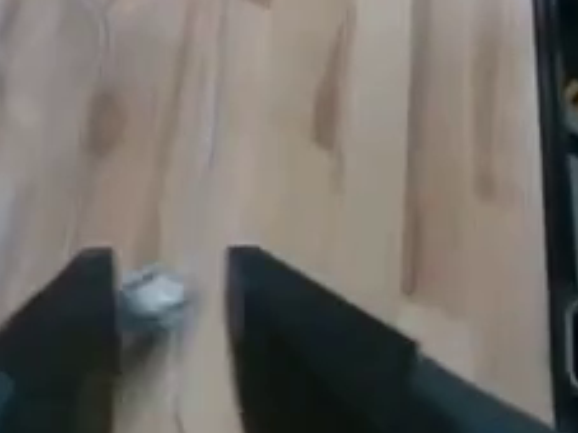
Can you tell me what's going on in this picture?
A blurry view looks down at a light wooden surface, with dark gripper fingers around a small whitish-silver object and a black edge along the right side.
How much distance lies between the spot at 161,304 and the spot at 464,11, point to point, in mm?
280
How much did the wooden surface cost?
The photo can't tell me that.
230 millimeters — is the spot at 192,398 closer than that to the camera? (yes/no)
no
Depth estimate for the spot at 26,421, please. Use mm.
60
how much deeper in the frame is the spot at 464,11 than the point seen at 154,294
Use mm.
183
